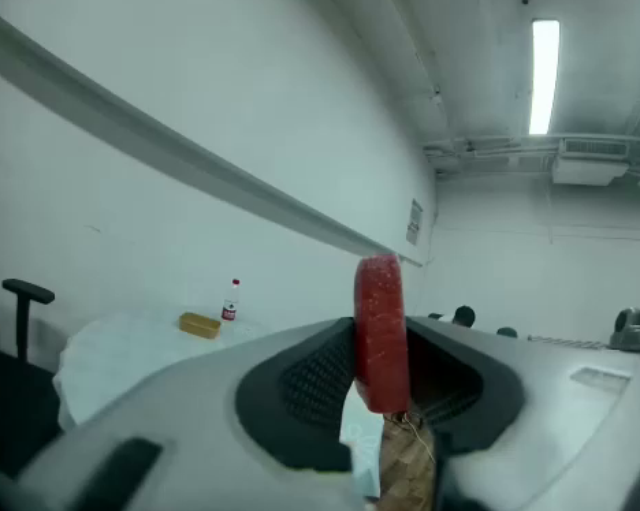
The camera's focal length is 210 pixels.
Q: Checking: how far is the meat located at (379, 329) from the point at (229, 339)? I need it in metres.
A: Around 0.99 meters.
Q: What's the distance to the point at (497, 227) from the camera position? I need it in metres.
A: Roughly 2.24 meters.
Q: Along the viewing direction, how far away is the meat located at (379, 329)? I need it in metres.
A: About 0.09 meters.
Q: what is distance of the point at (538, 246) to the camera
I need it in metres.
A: The camera is 1.82 meters from the point at (538, 246).
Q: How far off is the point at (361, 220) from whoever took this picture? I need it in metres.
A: It's 1.72 meters away.
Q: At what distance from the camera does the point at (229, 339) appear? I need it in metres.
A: About 0.91 meters from the camera.
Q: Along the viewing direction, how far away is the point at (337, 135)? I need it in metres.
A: The depth is 1.37 meters.
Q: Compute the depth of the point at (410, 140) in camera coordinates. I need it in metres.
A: The camera is 2.14 meters from the point at (410, 140).
